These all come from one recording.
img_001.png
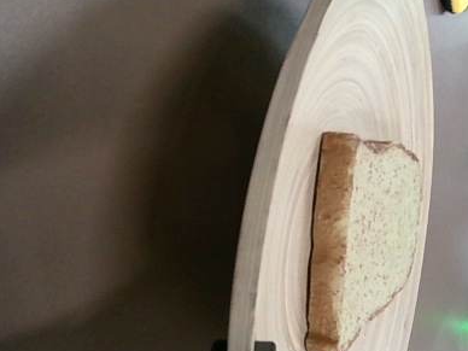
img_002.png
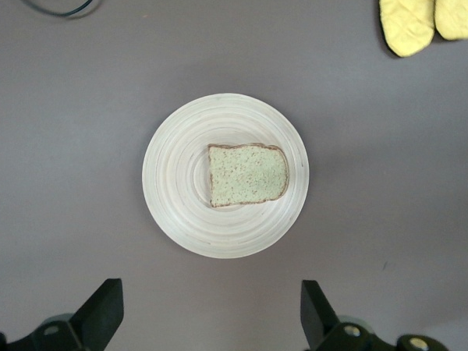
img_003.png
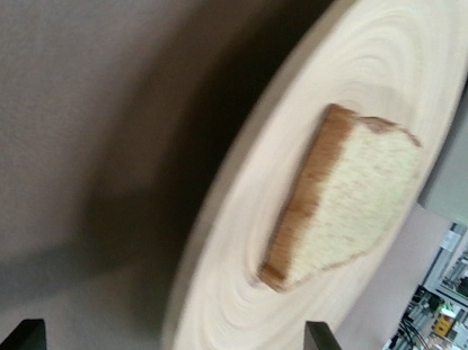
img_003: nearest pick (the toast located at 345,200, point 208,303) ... point 208,303
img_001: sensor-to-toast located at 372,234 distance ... 25.1 centimetres
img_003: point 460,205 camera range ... 56.4 centimetres
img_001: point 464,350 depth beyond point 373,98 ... 53.7 centimetres
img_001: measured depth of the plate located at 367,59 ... 24.9 centimetres
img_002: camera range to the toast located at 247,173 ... 56.2 centimetres
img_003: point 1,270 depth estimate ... 13.8 centimetres
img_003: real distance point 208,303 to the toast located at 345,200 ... 11.4 centimetres
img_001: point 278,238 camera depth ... 19.3 centimetres
